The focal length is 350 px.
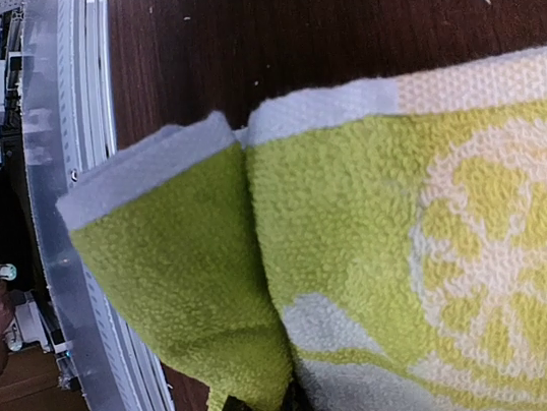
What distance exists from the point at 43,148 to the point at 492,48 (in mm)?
441

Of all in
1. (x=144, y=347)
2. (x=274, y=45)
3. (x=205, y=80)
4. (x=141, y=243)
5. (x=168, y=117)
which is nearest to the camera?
(x=141, y=243)

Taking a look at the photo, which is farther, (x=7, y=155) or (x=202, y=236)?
(x=7, y=155)

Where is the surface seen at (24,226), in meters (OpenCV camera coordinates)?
(-0.665, 0.053, 0.757)

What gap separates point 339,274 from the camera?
62mm

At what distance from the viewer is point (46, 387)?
1877 mm

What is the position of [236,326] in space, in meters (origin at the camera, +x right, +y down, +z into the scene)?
(-0.008, 0.026, 0.071)

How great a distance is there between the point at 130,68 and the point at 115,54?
0.084 feet

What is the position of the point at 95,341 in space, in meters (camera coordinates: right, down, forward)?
(-0.190, 0.144, 0.314)

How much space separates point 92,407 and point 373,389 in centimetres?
73.2

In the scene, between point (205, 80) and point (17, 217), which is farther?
point (17, 217)

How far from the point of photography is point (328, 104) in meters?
0.058

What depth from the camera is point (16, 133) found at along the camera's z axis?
2.377ft

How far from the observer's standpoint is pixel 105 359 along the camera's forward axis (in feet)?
0.980

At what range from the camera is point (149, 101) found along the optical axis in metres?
0.140

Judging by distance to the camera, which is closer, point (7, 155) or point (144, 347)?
point (144, 347)

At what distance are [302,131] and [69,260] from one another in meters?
0.350

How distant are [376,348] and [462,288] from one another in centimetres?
2.1

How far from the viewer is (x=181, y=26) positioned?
11.6cm

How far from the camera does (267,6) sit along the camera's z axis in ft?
0.281

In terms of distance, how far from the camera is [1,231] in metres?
0.695

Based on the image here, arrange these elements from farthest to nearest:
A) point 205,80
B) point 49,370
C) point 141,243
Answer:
point 49,370
point 205,80
point 141,243

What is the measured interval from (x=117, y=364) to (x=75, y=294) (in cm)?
12.4
